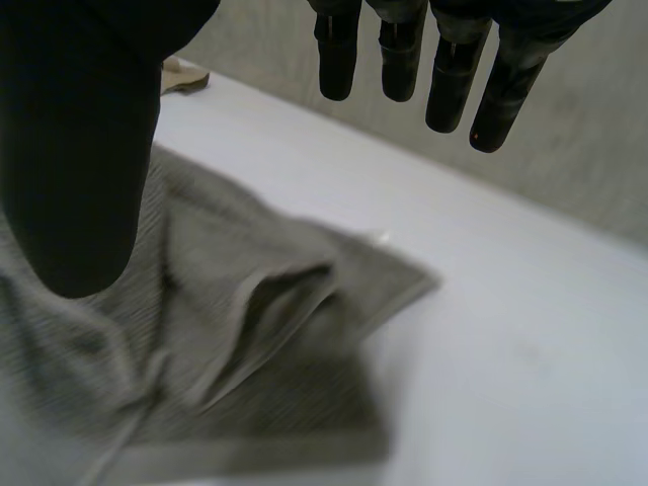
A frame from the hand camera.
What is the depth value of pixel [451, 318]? Roughly 36 centimeters.
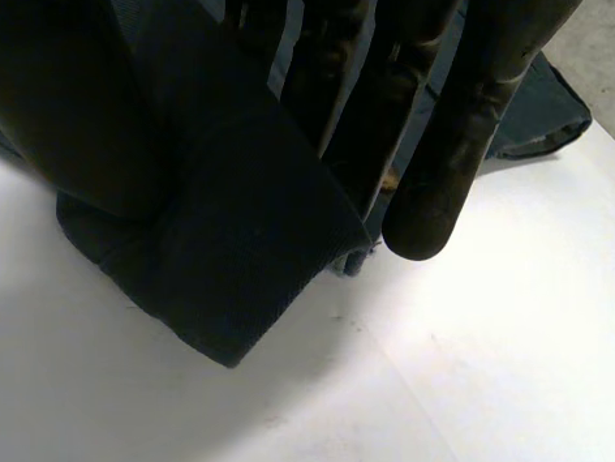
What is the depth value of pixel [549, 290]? Roughly 25 centimeters.
